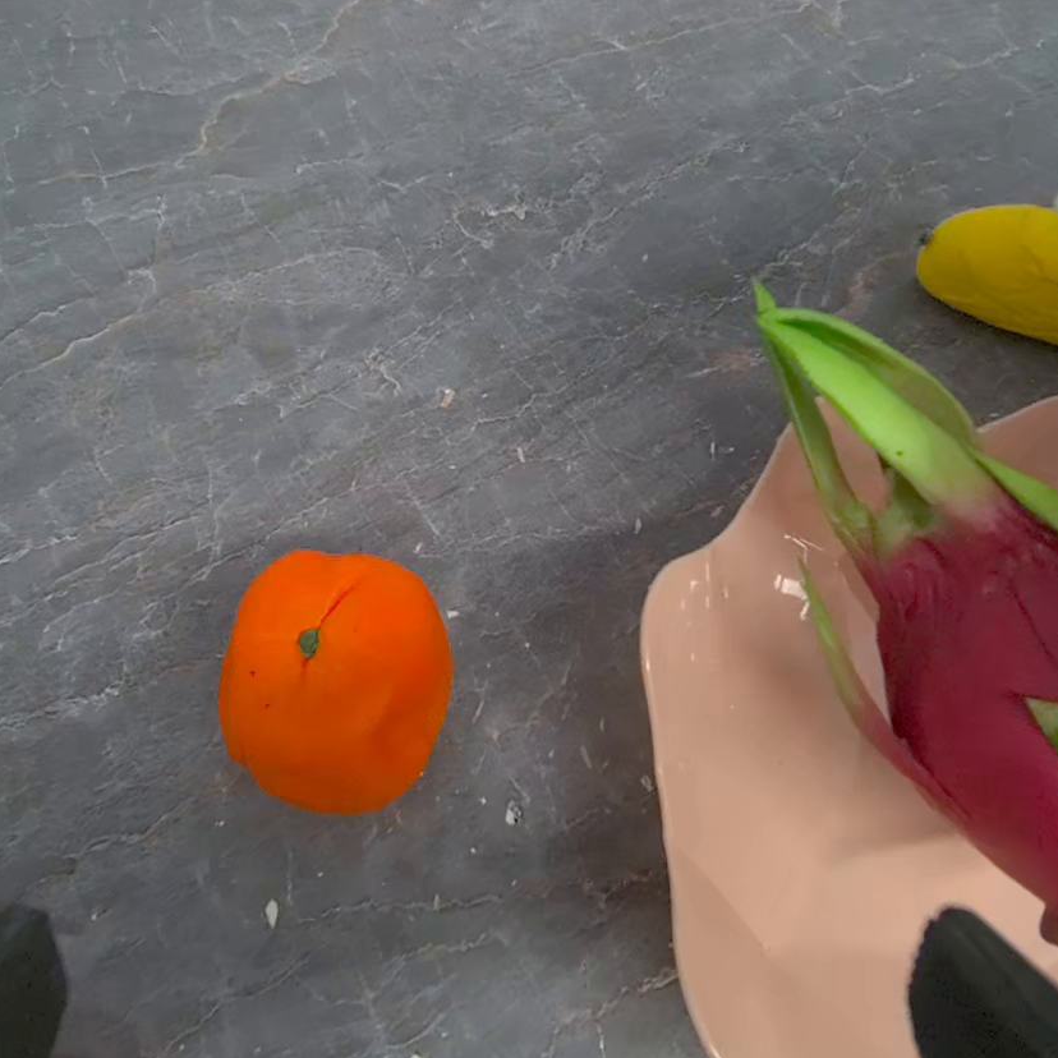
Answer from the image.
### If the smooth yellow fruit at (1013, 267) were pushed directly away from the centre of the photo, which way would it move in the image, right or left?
right

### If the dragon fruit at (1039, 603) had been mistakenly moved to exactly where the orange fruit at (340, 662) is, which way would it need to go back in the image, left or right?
right

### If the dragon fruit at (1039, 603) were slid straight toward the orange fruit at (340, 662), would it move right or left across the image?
left

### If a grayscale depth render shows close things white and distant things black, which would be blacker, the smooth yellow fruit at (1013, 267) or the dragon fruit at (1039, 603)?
the smooth yellow fruit

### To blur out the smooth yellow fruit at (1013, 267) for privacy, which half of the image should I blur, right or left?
right

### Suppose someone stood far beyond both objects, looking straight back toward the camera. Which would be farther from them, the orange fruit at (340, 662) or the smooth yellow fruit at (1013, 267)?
the orange fruit

